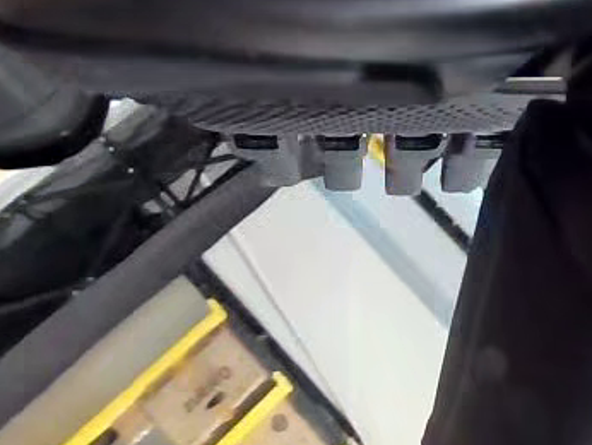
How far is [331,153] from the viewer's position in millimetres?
124

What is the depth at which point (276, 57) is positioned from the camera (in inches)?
2.05

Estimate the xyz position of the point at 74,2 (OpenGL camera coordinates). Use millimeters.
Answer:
(-20, 20, -50)

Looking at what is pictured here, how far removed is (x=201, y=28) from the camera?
5.0 centimetres

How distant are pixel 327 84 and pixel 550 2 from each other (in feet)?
0.080

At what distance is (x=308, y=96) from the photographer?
2.45 inches

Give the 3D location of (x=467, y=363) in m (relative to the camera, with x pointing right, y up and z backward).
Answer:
(0.023, -0.019, -0.066)

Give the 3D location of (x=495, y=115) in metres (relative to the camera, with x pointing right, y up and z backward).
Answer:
(0.031, 0.017, -0.076)

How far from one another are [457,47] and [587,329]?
0.031 meters

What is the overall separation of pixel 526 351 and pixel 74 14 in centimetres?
5.7

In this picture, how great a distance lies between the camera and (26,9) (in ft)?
0.170

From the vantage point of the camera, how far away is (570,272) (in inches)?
1.90

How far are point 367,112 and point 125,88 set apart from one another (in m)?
0.031

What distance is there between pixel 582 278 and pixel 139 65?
51 mm

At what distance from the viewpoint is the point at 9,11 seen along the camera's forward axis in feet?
0.172

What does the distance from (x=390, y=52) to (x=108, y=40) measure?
0.090 ft

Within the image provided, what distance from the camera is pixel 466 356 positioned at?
0.066 m

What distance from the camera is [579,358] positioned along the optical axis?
0.048 meters
